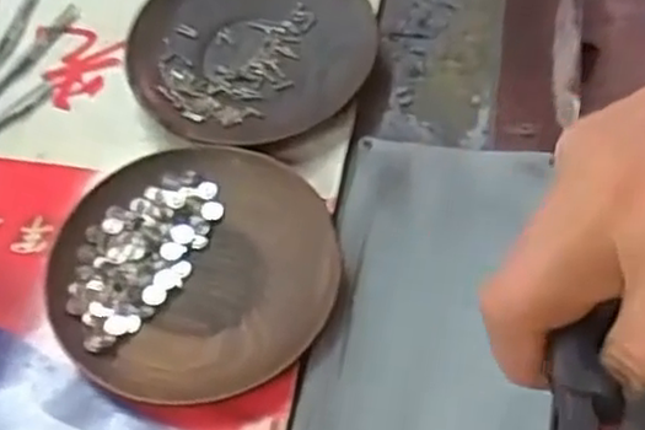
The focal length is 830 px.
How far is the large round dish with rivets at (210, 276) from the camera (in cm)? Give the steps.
Edges: (45, 276), (341, 276)
Physical span ≈ 12.2 cm
Span in the image = 341 - 45 = 296 px
Distance from the camera = focal length * physical span / span in the image = 830 * 12.2 / 296 = 34.2 cm
